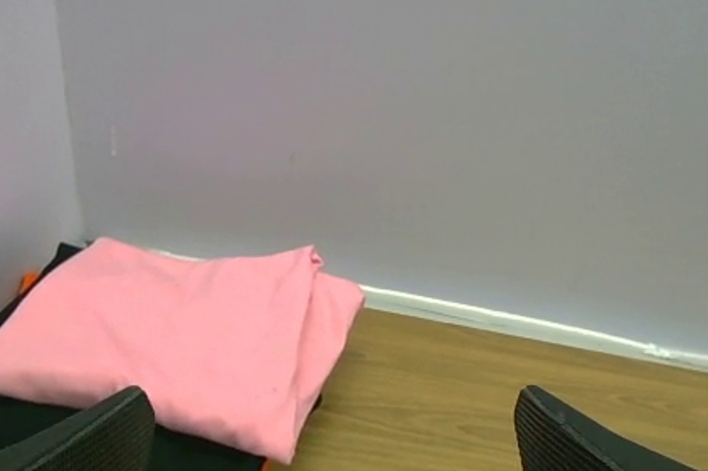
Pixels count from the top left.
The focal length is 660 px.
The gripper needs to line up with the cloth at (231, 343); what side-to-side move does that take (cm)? 8.6 cm to the left
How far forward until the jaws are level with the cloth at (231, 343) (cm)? approx. 21.4 cm
